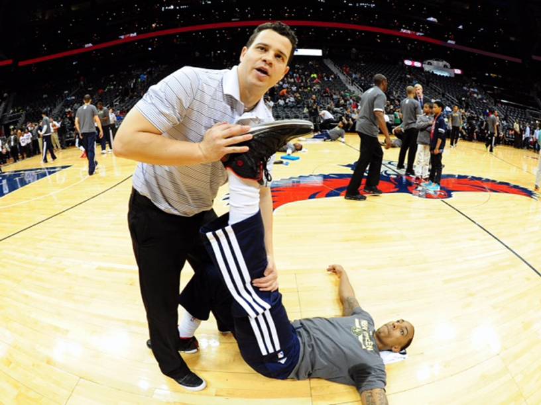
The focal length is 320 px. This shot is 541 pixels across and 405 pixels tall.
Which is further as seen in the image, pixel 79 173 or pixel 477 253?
pixel 79 173

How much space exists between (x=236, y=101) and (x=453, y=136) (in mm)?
11259

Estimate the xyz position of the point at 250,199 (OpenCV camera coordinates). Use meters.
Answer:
(-0.08, -0.01, 1.22)

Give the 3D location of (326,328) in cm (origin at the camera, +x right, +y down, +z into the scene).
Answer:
(30, 68, 175)

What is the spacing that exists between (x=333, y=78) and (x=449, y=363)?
24.3 meters

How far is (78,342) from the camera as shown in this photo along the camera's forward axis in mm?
1943

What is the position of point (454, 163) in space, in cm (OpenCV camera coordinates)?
(437, -94, 766)

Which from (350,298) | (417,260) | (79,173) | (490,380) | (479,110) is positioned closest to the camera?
(490,380)

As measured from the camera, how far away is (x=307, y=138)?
1099 cm

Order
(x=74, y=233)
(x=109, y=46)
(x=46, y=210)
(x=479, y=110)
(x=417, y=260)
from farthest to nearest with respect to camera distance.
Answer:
(x=109, y=46)
(x=479, y=110)
(x=46, y=210)
(x=74, y=233)
(x=417, y=260)

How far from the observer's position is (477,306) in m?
2.26

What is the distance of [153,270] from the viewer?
138 cm

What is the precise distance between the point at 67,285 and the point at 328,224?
8.57 feet

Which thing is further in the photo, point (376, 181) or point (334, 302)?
point (376, 181)

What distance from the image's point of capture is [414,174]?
6.17 metres

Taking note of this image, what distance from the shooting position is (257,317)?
1.42 metres

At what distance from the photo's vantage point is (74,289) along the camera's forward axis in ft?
8.30

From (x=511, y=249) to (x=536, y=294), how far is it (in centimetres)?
90

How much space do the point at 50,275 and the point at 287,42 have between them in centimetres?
279

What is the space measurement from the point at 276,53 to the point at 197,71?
288mm

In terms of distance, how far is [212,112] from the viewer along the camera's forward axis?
3.78 feet

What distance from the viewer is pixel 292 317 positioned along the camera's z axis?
2111 millimetres

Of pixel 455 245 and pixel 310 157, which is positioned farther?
pixel 310 157
